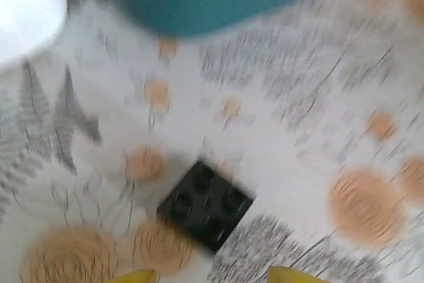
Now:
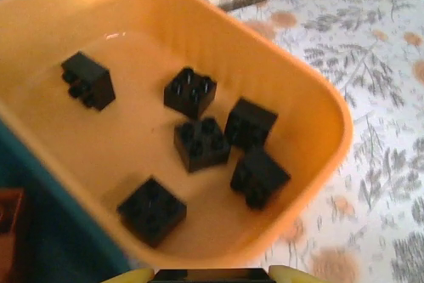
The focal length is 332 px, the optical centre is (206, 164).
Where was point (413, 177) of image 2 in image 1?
out of view
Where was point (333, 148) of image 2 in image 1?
out of view
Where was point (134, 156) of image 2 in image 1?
out of view
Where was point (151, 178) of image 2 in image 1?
out of view
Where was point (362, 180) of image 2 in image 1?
out of view
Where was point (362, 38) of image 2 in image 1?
out of view
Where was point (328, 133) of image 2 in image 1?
out of view
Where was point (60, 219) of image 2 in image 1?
out of view
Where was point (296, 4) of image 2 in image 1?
out of view
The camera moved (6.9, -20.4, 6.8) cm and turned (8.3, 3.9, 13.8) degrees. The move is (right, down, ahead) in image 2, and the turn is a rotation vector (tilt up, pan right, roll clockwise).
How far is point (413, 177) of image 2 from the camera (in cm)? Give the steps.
Same point in image 1: out of view, so can't triangulate
Estimated depth ≈ 26.1 cm
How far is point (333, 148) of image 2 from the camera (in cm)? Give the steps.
Same point in image 1: out of view, so can't triangulate
Estimated depth ≈ 19.6 cm
